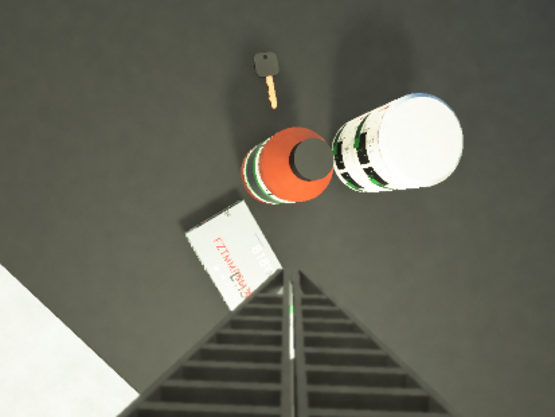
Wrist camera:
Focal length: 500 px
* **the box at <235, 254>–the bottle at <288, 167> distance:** 4.5 inches.
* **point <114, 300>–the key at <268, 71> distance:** 9.9 inches.
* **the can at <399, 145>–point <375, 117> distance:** 1.3 inches.
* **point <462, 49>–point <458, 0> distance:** 2.0 inches.
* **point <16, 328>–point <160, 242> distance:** 30.5 inches.
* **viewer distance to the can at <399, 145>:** 15.3 inches.
